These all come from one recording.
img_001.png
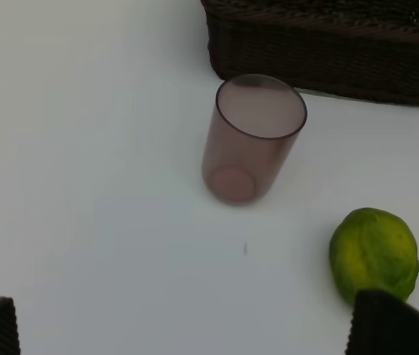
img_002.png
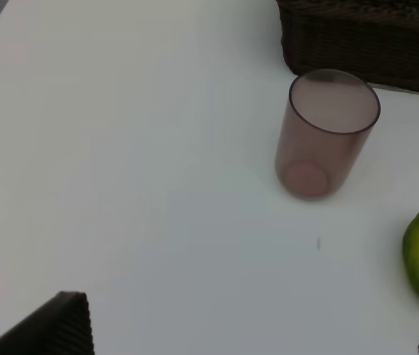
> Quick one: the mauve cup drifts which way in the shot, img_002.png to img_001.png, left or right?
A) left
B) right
A
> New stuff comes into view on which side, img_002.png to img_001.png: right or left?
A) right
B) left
A
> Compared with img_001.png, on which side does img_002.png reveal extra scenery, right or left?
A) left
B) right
A
